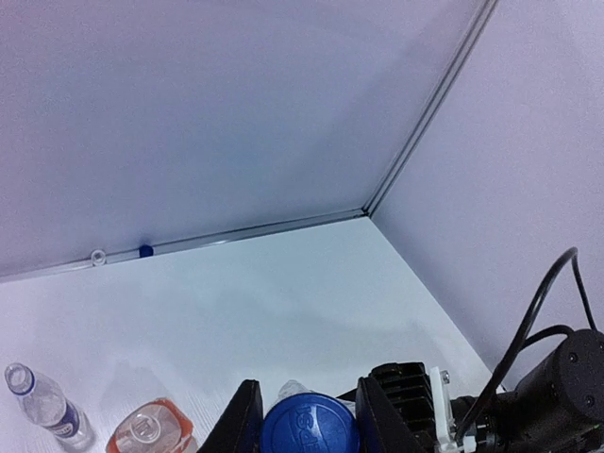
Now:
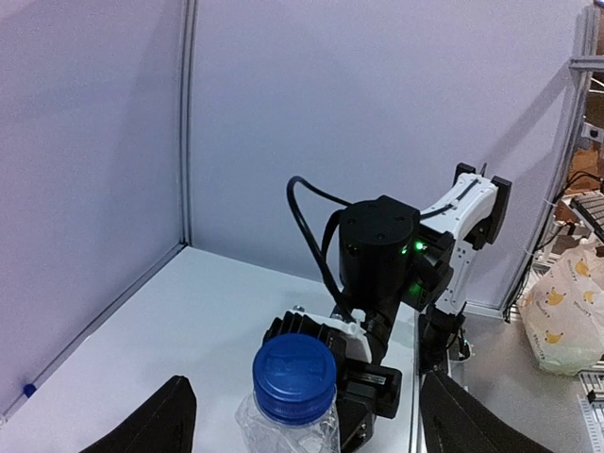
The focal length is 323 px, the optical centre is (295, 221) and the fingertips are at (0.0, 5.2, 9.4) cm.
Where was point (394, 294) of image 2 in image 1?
[538, 450]
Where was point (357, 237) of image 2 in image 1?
[566, 382]
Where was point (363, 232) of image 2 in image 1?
[574, 380]
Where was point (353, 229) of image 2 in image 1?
[568, 369]
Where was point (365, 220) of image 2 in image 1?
[583, 362]
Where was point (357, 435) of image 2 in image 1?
out of view
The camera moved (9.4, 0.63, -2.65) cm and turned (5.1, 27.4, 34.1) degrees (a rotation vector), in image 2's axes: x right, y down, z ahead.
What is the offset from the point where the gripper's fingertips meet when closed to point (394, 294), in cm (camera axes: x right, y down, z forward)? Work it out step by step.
In image 1: (538, 450)
Lens distortion: too large to triangulate
Estimated depth ≈ 27.8 cm
Right of the camera ≈ 8.9 cm
Down from the camera ≈ 6.7 cm
Offset = (right, down, depth) − fingertips = (8.9, 6.7, 27.8) − (0.0, 5.2, 9.4) = (8.9, 1.5, 18.4) cm
Between the fingers? no
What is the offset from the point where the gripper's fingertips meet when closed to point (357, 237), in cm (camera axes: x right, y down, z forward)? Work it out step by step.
In image 1: (566, 382)
Lens distortion: too large to triangulate
Estimated depth ≈ 23.9 cm
Right of the camera = (x − centre x) × depth / focal length = (357 − 295) × 23.9 / 323 = 4.6 cm
Down from the camera = (y − centre y) × depth / focal length = (237 − 221) × 23.9 / 323 = 1.2 cm
Offset = (right, down, depth) − fingertips = (4.6, 1.2, 23.9) − (0.0, 5.2, 9.4) = (4.6, -4.0, 14.5) cm
Between the fingers? no
